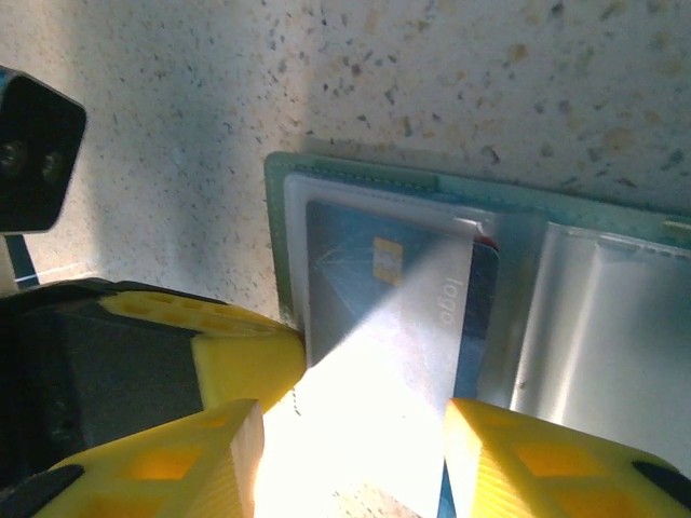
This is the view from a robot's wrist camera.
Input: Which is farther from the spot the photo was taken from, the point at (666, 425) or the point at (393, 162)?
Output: The point at (393, 162)
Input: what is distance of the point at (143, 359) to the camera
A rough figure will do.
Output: 11cm
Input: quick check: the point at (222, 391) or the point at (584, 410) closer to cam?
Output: The point at (584, 410)
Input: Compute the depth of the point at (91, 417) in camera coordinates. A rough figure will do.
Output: 11cm
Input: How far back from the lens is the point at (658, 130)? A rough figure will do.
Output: 7cm
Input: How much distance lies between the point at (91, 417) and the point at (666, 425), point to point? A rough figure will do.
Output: 13cm
